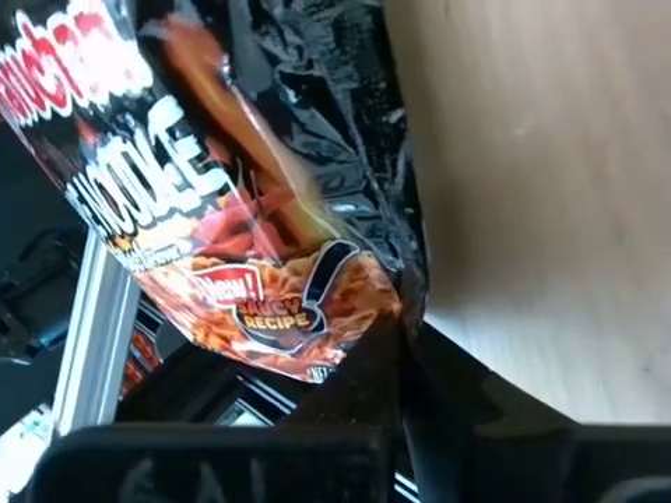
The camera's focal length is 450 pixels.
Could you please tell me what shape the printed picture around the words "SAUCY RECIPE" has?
It is shaped like a pan or ladle, with a rounded bowl and a handle.
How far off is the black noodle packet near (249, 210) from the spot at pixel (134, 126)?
2.5 centimetres
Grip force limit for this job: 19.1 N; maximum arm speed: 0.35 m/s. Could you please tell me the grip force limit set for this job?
The grip force limit is 19.1 N.
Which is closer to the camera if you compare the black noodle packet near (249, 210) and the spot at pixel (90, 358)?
The black noodle packet near (249, 210)
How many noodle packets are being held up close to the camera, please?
Just one
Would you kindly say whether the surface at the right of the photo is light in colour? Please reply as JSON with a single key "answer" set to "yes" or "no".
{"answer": "yes"}
